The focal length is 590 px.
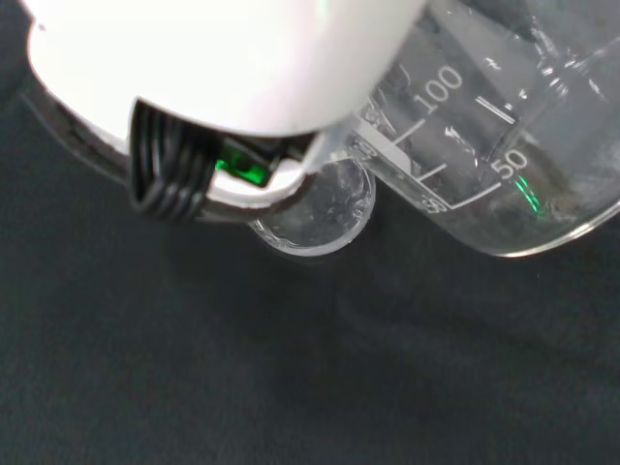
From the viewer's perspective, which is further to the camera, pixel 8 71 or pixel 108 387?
pixel 8 71

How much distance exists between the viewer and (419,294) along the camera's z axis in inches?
10.47

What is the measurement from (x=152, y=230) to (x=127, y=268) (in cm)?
2.3

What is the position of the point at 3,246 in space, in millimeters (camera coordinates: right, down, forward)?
(-166, 7, 321)

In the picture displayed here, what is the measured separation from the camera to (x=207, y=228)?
0.299 metres

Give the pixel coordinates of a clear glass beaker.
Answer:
(484, 135)

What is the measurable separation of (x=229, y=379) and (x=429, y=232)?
4.51 inches

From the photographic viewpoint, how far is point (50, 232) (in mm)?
318

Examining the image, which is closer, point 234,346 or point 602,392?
point 602,392

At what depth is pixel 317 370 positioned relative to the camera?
0.264 meters

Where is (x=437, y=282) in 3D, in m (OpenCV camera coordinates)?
(0.056, 0.022, 0.266)

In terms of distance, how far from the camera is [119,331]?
0.290 meters

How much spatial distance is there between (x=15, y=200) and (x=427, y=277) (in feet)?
0.749

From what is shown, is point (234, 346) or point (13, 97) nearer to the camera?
point (234, 346)

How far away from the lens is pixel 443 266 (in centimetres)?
26.8

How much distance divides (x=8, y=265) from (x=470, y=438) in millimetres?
246

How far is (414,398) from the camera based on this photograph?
0.252m

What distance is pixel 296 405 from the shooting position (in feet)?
0.856
